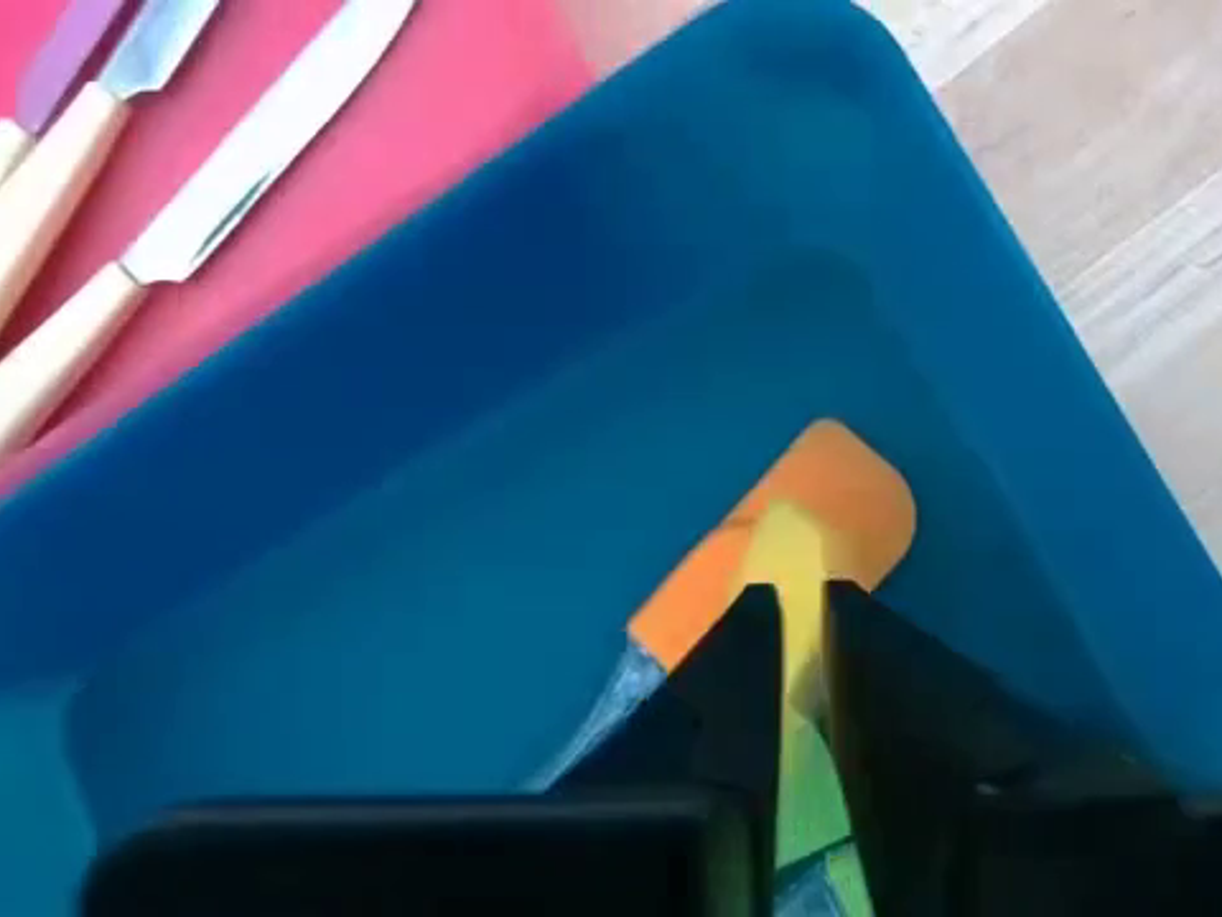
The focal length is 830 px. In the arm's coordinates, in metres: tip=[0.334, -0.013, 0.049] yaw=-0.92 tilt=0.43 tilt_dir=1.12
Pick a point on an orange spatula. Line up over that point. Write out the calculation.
Orange spatula: pixel (841, 490)
Where the gripper would land: (825, 571)
Gap right in the picture ≈ 0.004 m
Gap up in the picture ≈ 0.016 m
Picture right, in the arm's axes = (cos(yaw), sin(yaw)) = (cos(-0.92), sin(-0.92)) = (0.606, -0.796)
Picture up, in the arm's axes = (-sin(yaw), cos(yaw)) = (0.796, 0.606)
Move = gap right × picture right + gap up × picture up = 0.004 × (0.606, -0.796) + 0.016 × (0.796, 0.606) = (0.015, 0.007) m
Goal = tip + move = (0.334, -0.013) + (0.015, 0.007) = (0.349, -0.006) m
Length of the move = √(0.015² + 0.007²) = 0.017 m
Already lined up (within 0.02 m)? 0.017 < 0.02, so yes
